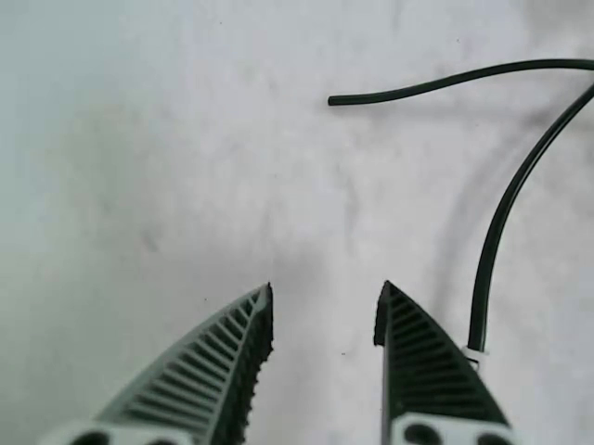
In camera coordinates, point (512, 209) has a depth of 15.3 centimeters.
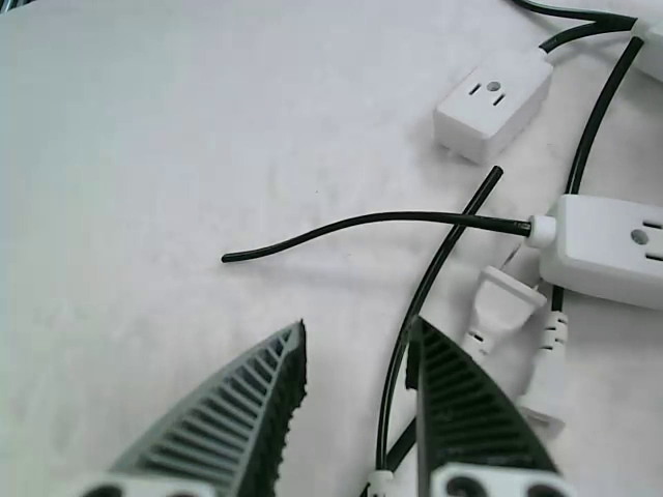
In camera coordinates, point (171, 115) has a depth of 30.7 centimeters.
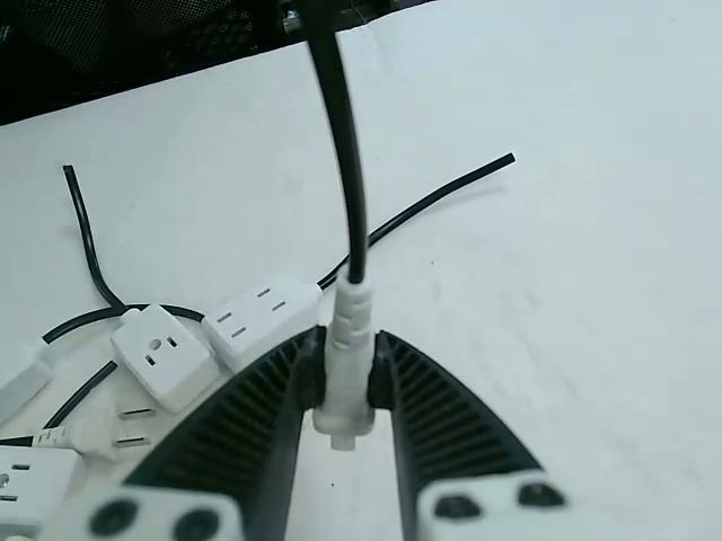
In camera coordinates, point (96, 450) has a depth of 23.4 centimeters.
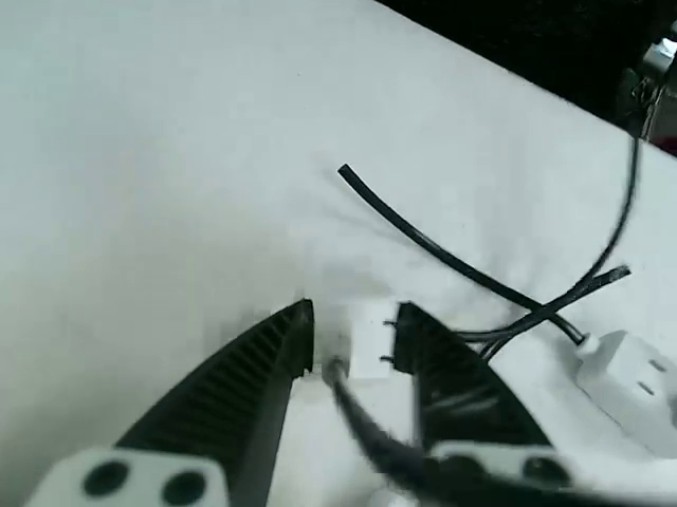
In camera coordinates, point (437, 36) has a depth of 28.5 centimeters.
